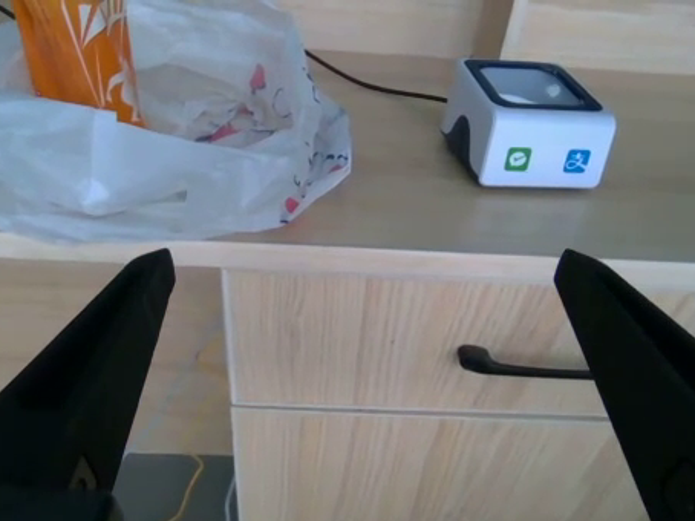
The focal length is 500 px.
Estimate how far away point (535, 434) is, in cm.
40.6
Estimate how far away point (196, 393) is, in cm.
106.1
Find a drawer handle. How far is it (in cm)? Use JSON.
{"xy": [476, 360], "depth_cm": 33.7}
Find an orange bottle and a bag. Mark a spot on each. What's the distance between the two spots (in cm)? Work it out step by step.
Orange bottle: at (72, 29), depth ≈ 27.2 cm
Bag: at (65, 175), depth ≈ 23.9 cm
Offset across the image ≈ 8.9 cm
Depth offset = 27.2 − 23.9 = 3.3 cm
Total distance = √(offset across the image² + depth offset²) = √(8.9² + 3.3²) = 9.5 cm
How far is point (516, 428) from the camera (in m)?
0.399
